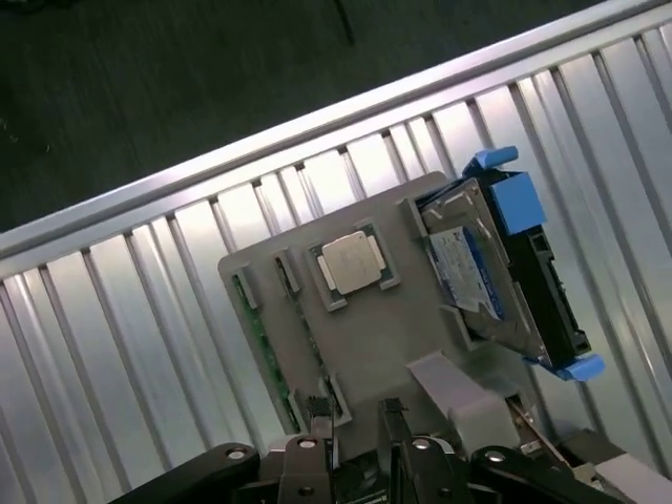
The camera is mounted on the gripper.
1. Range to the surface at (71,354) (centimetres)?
35.3
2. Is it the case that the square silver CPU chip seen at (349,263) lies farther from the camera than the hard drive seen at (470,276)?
Yes.
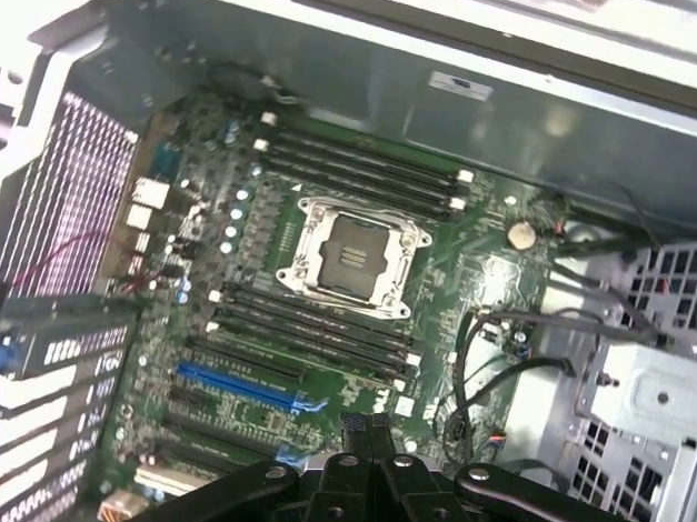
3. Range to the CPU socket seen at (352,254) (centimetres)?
32.4
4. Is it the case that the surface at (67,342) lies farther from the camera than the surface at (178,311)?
No.
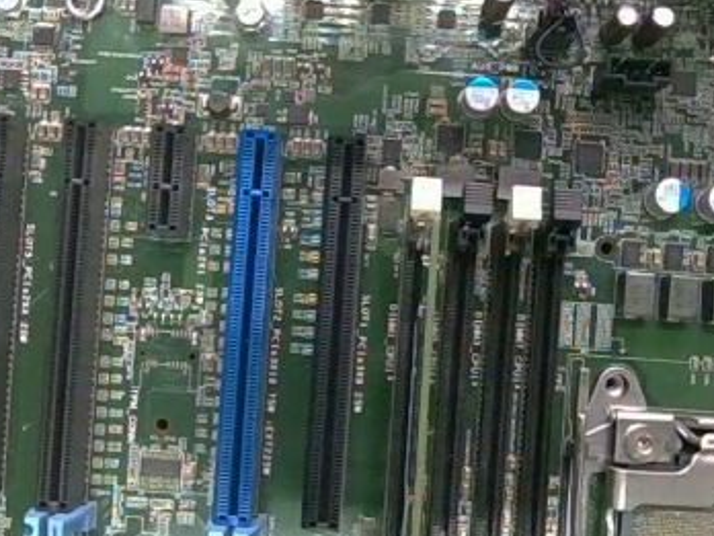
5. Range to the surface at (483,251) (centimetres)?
19.0
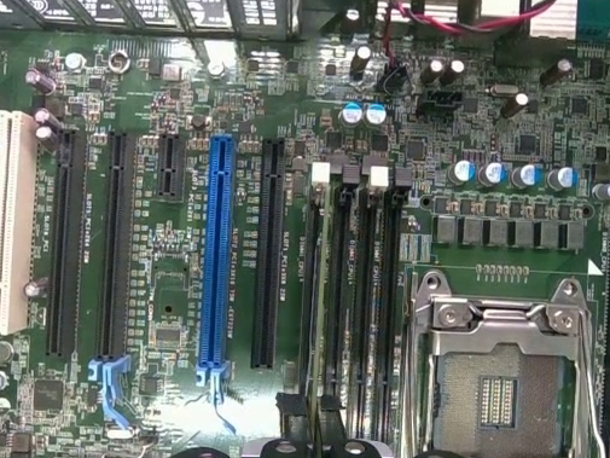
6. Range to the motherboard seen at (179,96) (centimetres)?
19.3
